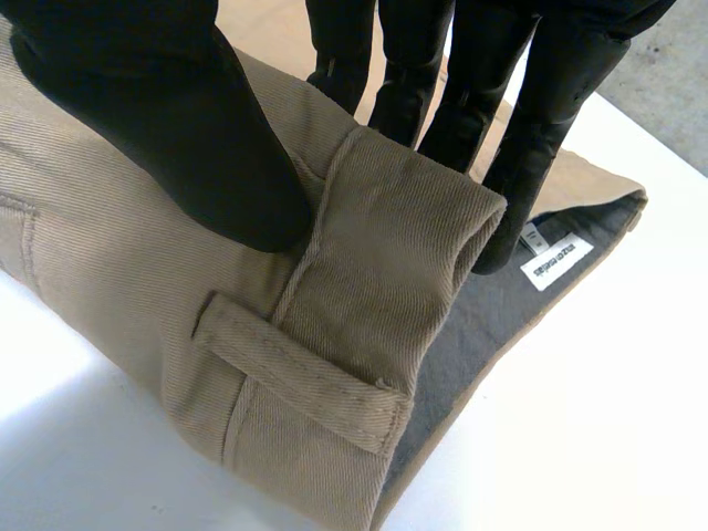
The scene depth at the point at [705, 190] is 51.8 cm.
The depth of the point at [701, 319] is 28.3 cm.
Relative to the camera, the point at [606, 93] sits at a depth of 61.1 cm.
